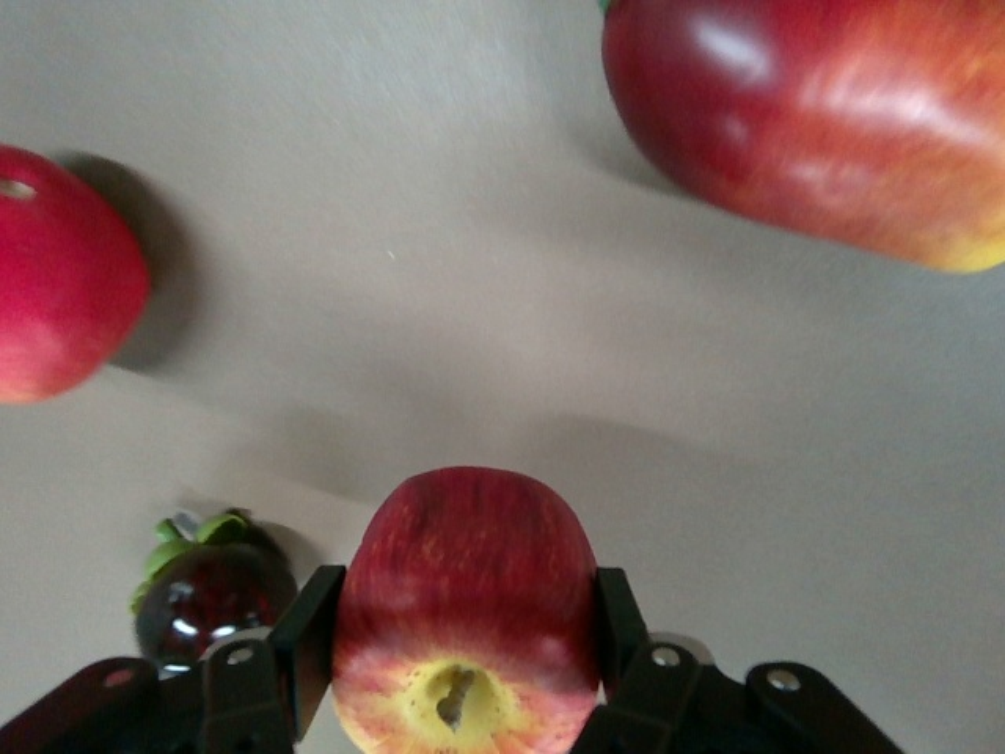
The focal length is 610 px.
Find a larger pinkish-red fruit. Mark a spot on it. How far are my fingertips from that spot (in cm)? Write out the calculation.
Where the fingertips would meet: at (469, 613), depth ≈ 16.4 cm
Larger pinkish-red fruit: at (55, 275), depth ≈ 17.4 cm
Ahead = object depth - fingertip depth = 17.4 - 16.4 = 1.0 cm
Right of the fingertips ≈ -12.0 cm
Down from the fingertips ≈ -9.3 cm
Distance = √(ahead² + right² + down²) = √(1.0² + (-12.0)² + (-9.3)²) = 15.2 cm
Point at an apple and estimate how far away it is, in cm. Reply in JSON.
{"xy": [467, 567], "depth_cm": 12.9}
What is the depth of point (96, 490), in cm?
27.2
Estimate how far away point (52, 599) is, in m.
0.305
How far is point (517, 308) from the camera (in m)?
0.214
